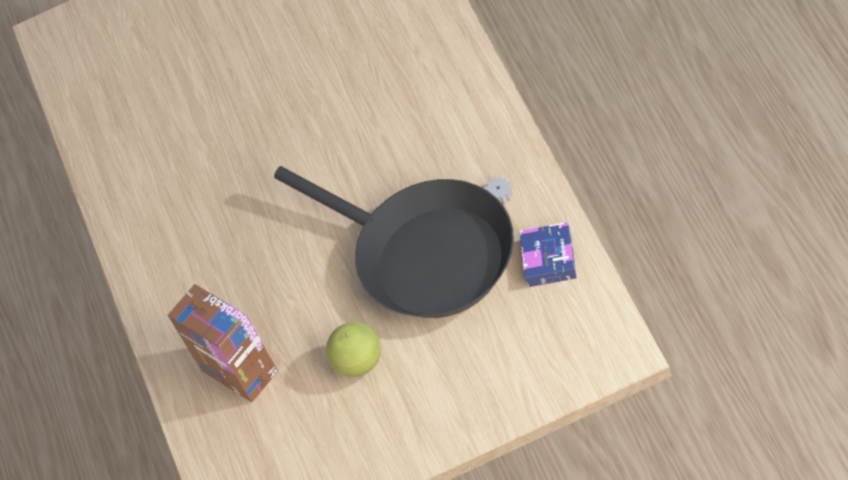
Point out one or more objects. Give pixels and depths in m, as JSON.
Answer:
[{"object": "gear", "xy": [500, 189], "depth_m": 3.467}, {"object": "pan", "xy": [425, 244], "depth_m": 3.462}]

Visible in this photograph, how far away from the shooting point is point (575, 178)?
4514 mm

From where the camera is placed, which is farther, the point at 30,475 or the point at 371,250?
the point at 30,475

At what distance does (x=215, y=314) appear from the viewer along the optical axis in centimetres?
328.2

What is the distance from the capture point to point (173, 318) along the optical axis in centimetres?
329.5

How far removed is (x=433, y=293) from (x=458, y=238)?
0.325 feet

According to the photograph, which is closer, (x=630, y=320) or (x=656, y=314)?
(x=630, y=320)

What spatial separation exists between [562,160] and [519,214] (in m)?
1.101

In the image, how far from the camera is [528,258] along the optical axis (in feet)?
11.080

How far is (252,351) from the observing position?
3.324 meters

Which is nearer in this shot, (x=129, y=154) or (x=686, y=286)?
(x=129, y=154)

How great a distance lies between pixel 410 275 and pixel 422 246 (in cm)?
5.2

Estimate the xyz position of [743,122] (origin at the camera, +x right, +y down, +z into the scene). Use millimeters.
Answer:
(619, -228, 4496)

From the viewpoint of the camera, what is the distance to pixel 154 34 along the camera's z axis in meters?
3.817

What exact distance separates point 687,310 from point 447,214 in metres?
0.946

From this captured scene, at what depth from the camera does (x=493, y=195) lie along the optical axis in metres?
3.431

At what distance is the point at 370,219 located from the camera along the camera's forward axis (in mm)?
3460

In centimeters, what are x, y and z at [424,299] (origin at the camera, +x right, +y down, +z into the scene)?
(0.1, 8.7, 340.9)
